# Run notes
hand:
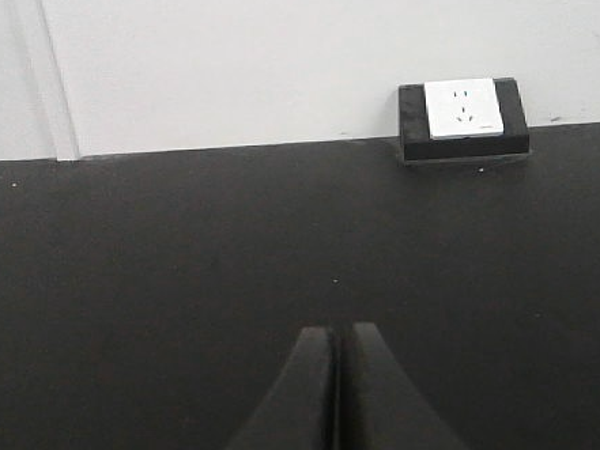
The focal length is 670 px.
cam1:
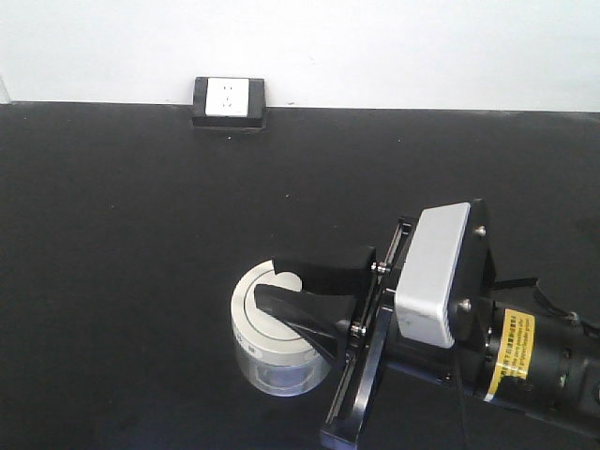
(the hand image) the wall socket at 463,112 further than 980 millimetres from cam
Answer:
No.
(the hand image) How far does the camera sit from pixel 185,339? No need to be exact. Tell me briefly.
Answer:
Roughly 508 millimetres from the viewpoint.
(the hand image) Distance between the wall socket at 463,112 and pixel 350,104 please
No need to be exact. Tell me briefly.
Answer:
Close to 146 millimetres.
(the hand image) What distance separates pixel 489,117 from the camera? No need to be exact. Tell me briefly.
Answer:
774 millimetres from the camera.
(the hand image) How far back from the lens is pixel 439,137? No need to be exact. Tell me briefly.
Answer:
Roughly 766 millimetres from the viewpoint.
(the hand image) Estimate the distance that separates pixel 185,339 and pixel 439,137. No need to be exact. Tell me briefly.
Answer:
About 403 millimetres.
